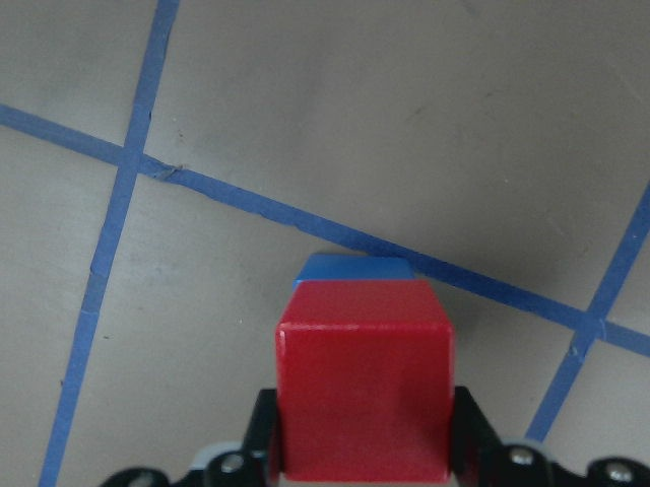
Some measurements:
Q1. Find the distance between the red block seen at <364, 345> and the camera. Use millimetres. Number only.
A1. 133

